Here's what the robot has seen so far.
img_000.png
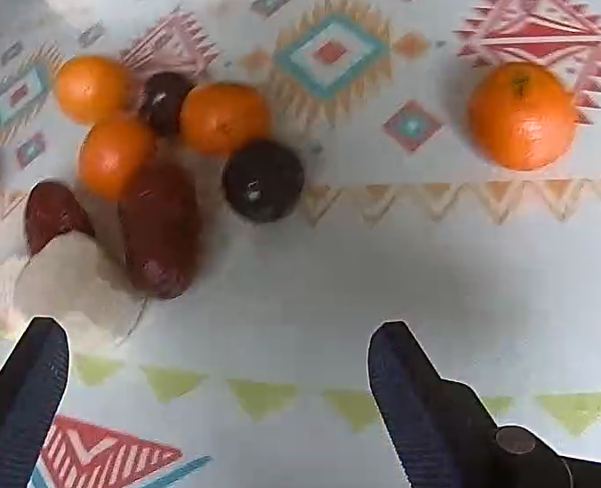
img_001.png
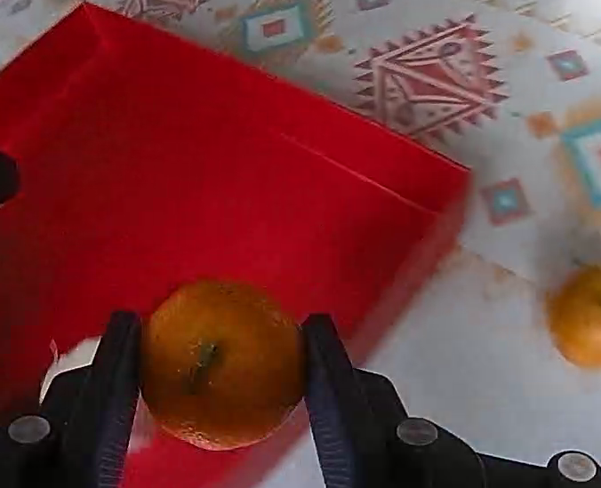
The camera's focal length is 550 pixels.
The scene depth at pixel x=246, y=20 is 0.284 m.
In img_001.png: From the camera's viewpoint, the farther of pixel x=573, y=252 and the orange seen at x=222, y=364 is pixel x=573, y=252.
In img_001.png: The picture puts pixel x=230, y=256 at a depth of 0.205 m.
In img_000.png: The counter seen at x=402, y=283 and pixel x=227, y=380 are 0.061 m apart.
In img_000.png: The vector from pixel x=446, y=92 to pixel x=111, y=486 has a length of 0.182 m.
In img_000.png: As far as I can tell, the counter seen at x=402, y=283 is 0.166 m from the camera.
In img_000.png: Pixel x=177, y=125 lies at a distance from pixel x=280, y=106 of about 0.043 m.
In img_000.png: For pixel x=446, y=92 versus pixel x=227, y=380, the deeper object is pixel x=446, y=92.
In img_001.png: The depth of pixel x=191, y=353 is 0.103 m.
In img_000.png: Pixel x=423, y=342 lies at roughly 0.155 m from the camera.
